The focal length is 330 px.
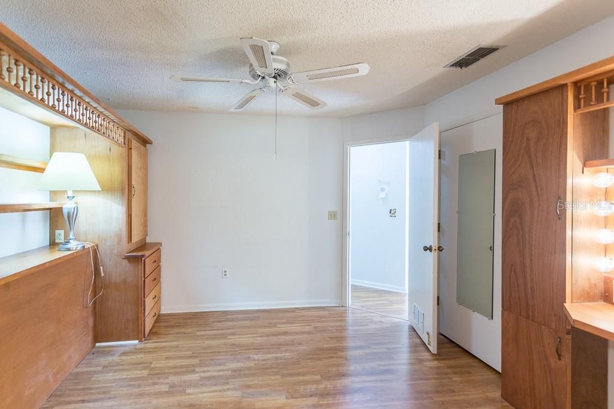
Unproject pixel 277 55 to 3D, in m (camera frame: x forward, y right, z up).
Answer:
(2.29, -0.20, 1.04)

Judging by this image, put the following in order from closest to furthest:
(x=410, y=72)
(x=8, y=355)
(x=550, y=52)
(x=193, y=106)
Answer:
(x=8, y=355), (x=550, y=52), (x=410, y=72), (x=193, y=106)

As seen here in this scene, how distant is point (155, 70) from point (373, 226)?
374cm

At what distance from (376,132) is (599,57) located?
2221 millimetres

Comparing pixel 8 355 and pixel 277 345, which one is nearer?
pixel 8 355

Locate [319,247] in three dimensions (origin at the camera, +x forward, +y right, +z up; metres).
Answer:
(4.20, 0.17, -0.55)

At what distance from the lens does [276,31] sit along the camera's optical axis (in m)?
1.98

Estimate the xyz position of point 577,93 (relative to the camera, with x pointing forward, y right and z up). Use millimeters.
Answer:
(1796, 1479, 607)

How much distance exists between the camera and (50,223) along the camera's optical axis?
110 inches

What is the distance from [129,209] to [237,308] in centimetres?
175

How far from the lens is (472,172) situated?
286cm

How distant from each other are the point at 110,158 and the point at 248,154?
1556 millimetres

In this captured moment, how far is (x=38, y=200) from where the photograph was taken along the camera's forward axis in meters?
2.63

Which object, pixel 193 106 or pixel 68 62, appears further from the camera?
pixel 193 106

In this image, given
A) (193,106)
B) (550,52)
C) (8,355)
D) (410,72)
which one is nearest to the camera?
(8,355)

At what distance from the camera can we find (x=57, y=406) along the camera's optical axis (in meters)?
2.10

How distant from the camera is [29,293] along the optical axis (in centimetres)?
204

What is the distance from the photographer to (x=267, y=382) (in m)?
2.40

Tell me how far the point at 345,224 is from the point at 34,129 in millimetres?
3171

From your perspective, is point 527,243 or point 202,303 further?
point 202,303

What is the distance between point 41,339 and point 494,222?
337 cm

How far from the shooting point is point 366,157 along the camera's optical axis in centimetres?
529

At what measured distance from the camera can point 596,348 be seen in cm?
182
